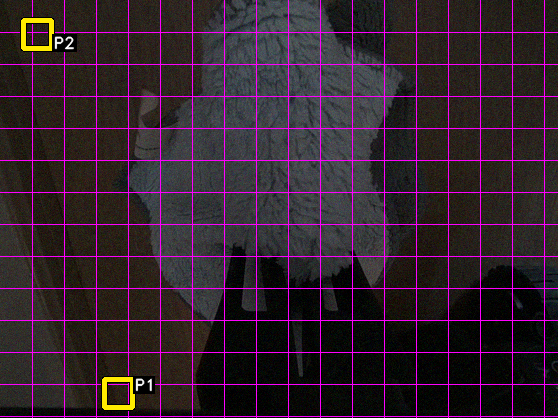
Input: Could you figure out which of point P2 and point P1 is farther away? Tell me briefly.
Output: Looks like point P1.
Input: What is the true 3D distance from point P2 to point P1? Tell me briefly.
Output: Around 50.6 cm.
